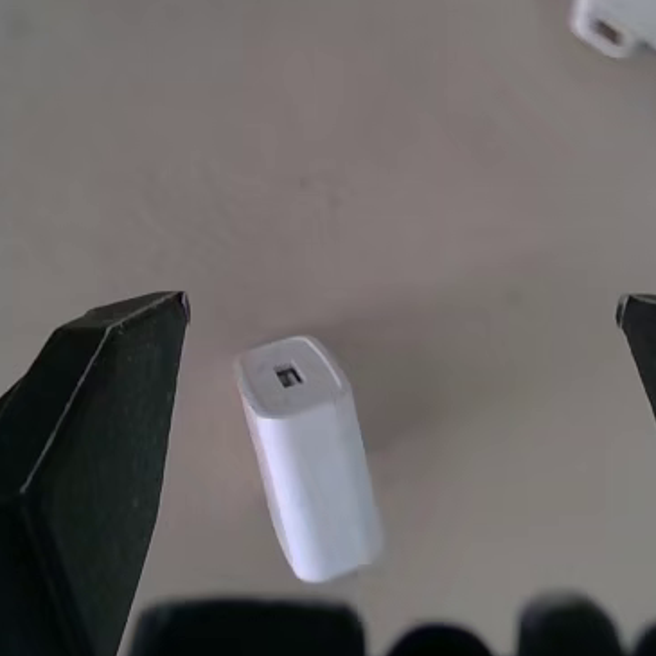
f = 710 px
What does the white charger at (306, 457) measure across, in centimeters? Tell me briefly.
Side to side, the width of the white charger at (306, 457) is about 2.5 cm.
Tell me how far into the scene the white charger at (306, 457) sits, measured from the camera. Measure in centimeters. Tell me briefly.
From the lens, the white charger at (306, 457) is about 16.5 cm away.
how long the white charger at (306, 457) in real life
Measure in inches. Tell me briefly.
End to end, the white charger at (306, 457) spans about 2.4 in.
